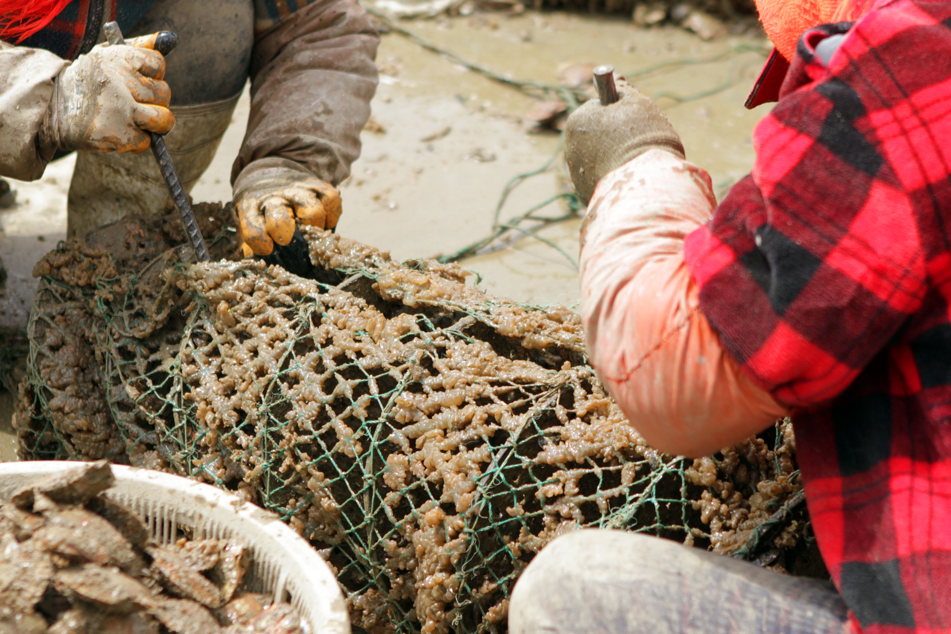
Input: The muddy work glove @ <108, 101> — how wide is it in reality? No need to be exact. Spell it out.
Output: one hundred sixteen millimetres
